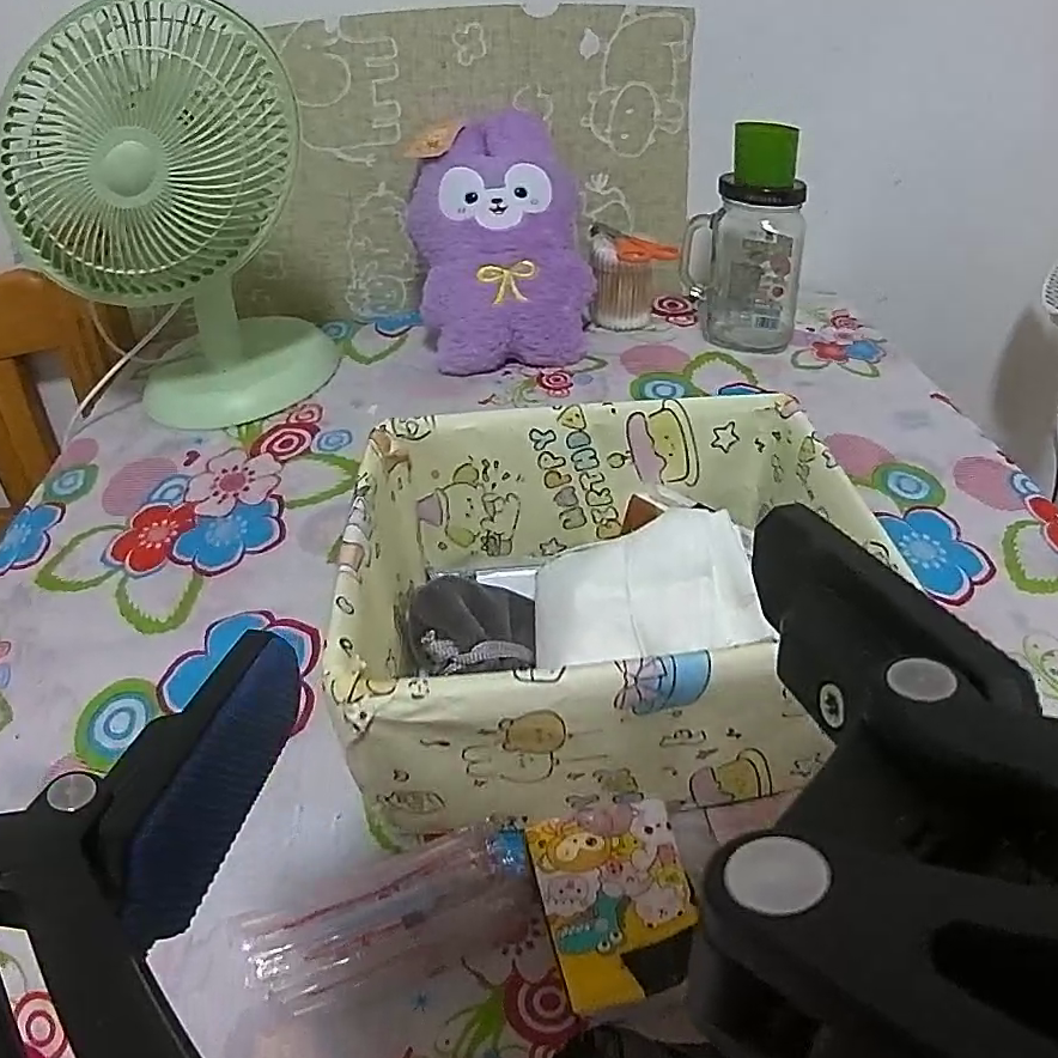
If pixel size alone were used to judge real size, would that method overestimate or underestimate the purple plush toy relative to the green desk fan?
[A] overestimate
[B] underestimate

[B]

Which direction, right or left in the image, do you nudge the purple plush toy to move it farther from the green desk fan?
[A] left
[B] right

[B]

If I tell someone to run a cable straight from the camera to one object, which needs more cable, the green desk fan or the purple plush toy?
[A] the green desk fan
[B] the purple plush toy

[B]

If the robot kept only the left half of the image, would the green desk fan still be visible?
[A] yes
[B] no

[A]

